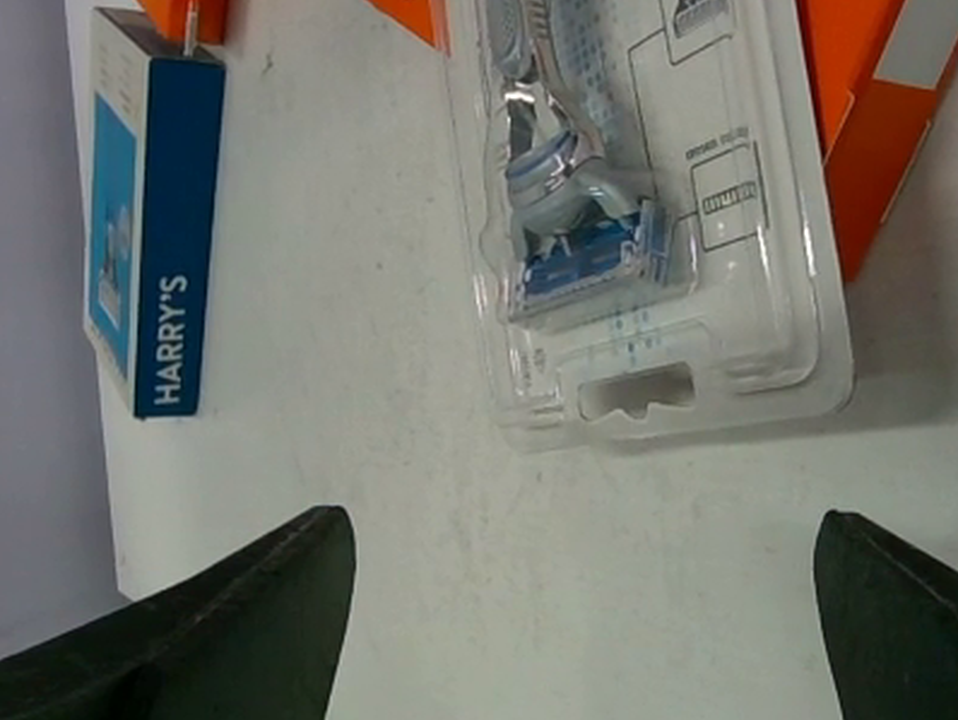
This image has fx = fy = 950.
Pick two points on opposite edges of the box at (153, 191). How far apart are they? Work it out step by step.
True size ≈ 19.3 cm
Opposite edges: (147, 415), (158, 32)
Apparent size = √((158 - 147)² + (415 - 32)²) = 383 px
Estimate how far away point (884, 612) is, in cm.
11.2
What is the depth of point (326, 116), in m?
0.356
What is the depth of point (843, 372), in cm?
14.9
